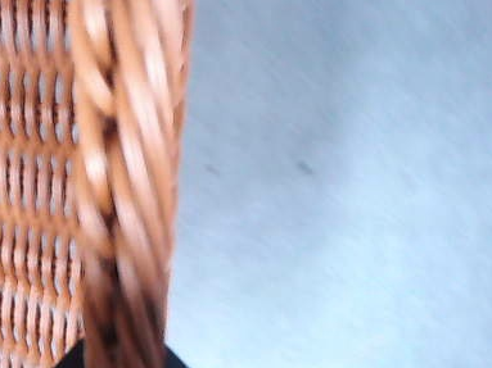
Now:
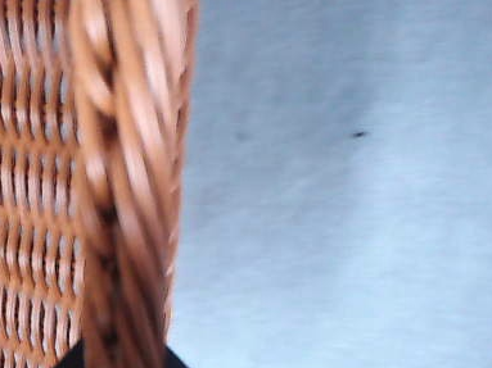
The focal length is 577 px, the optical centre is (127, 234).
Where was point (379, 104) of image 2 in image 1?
[329, 117]
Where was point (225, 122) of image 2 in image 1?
[206, 131]
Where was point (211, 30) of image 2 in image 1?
[194, 57]
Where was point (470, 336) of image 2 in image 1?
[412, 308]
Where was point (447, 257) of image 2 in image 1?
[389, 241]
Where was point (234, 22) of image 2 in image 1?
[212, 51]
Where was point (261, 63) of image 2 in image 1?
[234, 83]
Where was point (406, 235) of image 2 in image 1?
[355, 223]
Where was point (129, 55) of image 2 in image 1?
moved
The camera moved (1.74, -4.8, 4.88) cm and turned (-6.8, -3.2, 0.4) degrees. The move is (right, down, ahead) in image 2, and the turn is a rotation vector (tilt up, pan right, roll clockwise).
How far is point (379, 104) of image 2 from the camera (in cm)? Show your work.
In image 1: (329, 117)
Lens distortion: small
Corrected for the turn = (329, 117) rotated by (6.8, 3.2, -0.4) degrees = (372, 38)
Parallax in y = 38 - 104 = -66 px
Pixels from centre = 38 - 234 = -196 px
Depth = (focal length × move down - pixels from centre × move ahead) / parallax = (577 × (-4.8) - (-196) × 4.88) / (-66) = (-2769.6 - (-956.48)) / (-66) = -1813.12 / (-66) = 27.5 cm
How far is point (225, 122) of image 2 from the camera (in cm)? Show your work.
In image 1: (206, 131)
Lens distortion: small
Corrected for the turn = (206, 131) rotated by (6.8, 3.2, -0.4) degrees = (241, 56)
Parallax in y = 56 - 122 = -66 px
Pixels from centre = 56 - 234 = -178 px
Depth = (focal length × move down - pixels from centre × move ahead) / parallax = (577 × (-4.8) - (-178) × 4.88) / (-66) = (-2769.6 - (-868.64)) / (-66) = -1900.96 / (-66) = 28.8 cm
